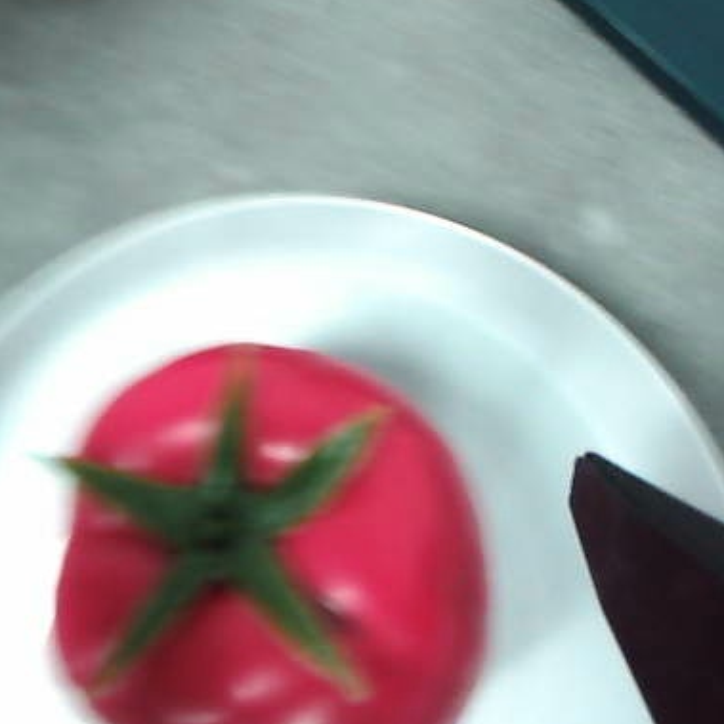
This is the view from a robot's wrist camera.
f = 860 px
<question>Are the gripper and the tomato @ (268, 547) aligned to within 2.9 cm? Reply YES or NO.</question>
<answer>YES</answer>
